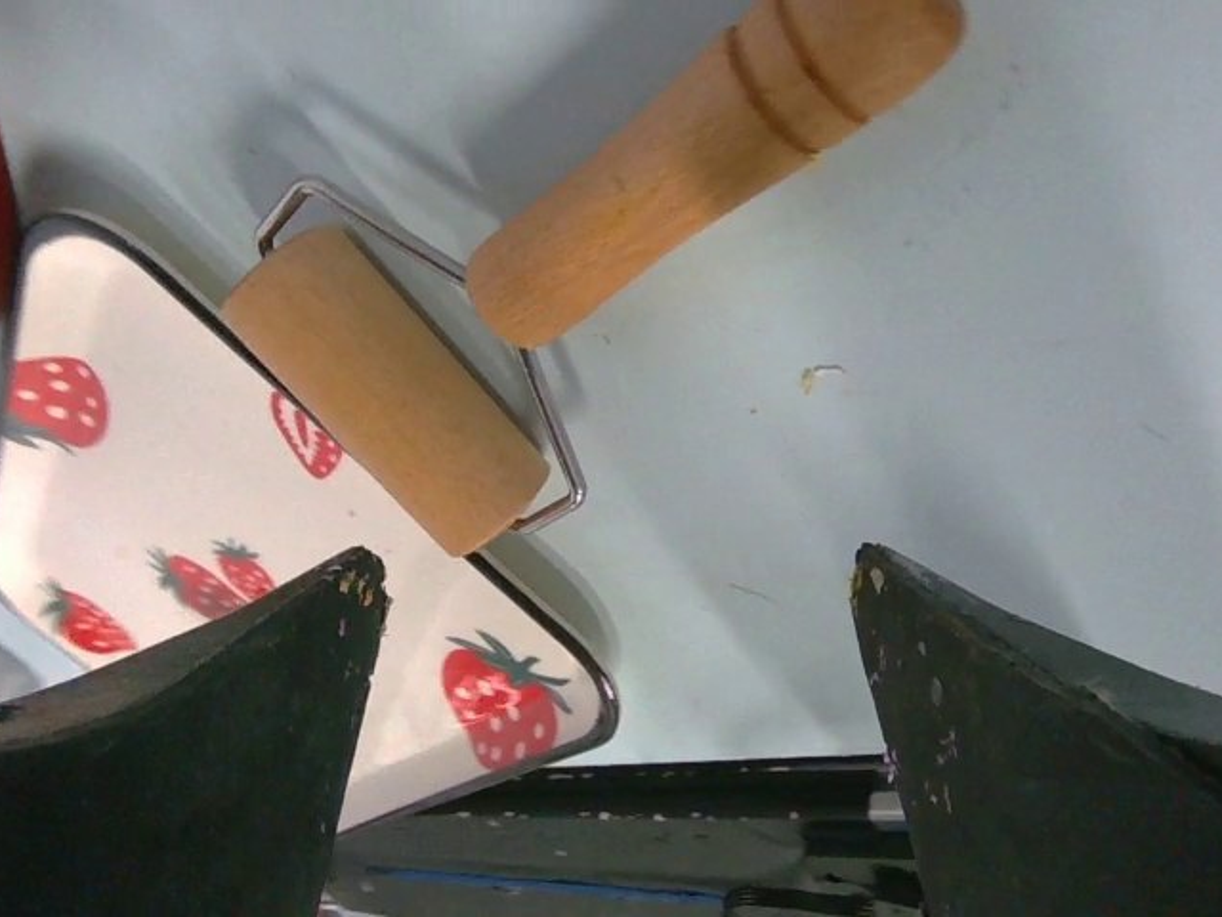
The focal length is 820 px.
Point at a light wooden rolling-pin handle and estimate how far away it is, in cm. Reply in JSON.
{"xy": [823, 62], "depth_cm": 13.5}
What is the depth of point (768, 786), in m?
0.322
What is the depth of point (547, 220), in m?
0.175
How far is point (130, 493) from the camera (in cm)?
37.1
